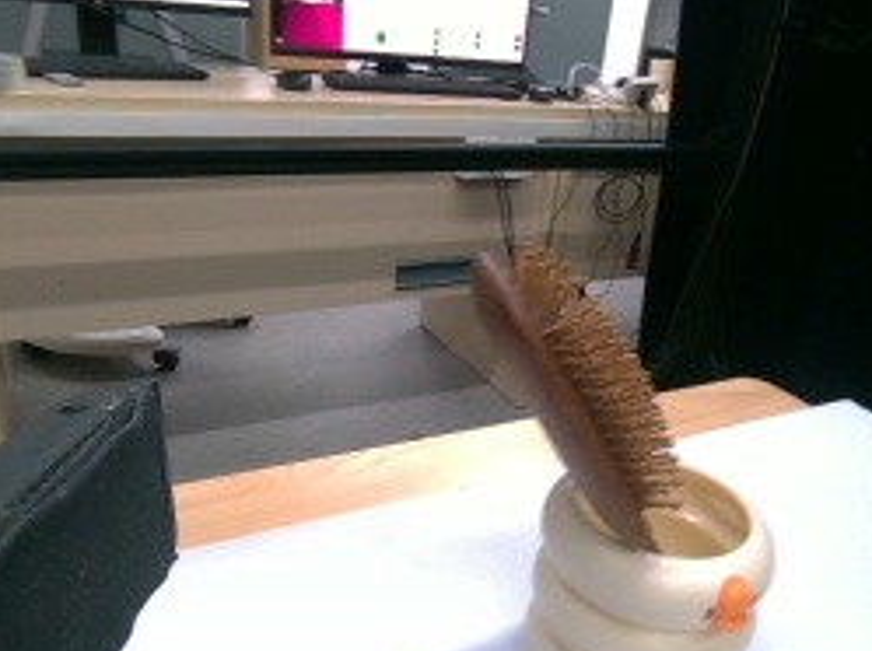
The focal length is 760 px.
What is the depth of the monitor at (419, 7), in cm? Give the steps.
True size ≈ 62.2 cm
Endpoints: (264, 7), (530, 7)
Size in the image = 530 − 264 = 266 px
Depth = focal length × true size ÷ size in the image = 760 × 62.2 ÷ 266 = 177.7 cm
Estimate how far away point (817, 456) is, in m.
0.588
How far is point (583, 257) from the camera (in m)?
1.807
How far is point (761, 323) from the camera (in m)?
1.595
